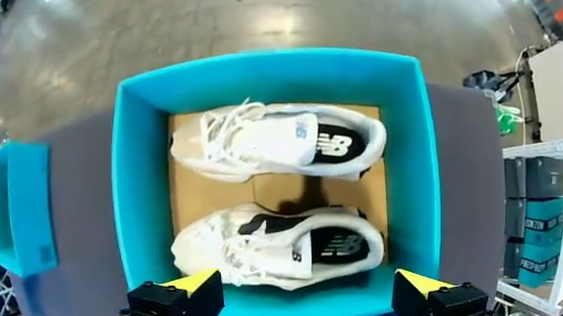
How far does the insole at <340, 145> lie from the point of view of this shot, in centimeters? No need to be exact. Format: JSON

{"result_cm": 26}

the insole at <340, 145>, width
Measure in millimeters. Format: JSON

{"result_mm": 56}

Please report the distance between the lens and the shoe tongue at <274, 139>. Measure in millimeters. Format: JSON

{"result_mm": 253}

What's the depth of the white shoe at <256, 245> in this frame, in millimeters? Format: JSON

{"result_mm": 262}

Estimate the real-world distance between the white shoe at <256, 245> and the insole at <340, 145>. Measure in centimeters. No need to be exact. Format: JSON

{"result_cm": 15}

